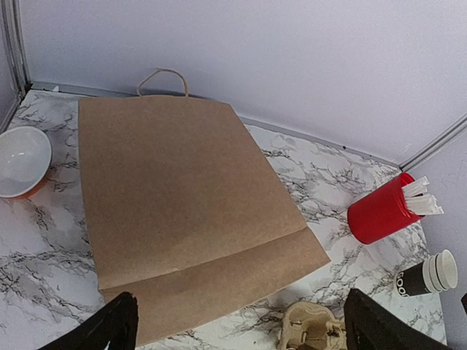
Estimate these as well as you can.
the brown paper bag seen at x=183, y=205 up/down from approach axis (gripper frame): down 0.044 m
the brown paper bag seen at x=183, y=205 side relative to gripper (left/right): left
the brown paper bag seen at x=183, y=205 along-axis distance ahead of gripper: 0.159 m
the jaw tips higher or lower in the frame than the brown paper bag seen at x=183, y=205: lower
